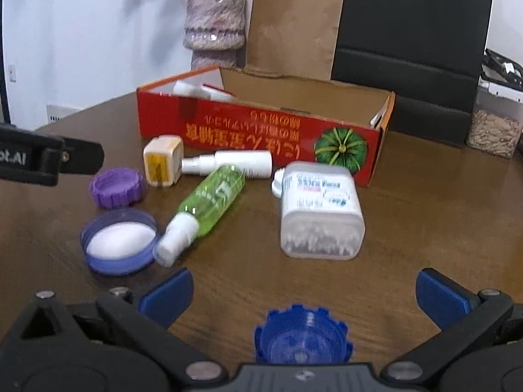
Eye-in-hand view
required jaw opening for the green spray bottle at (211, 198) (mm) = 32
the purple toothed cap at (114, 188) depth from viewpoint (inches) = 11.2
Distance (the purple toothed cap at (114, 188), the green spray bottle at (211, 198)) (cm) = 10.4
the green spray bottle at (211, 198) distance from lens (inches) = 10.6
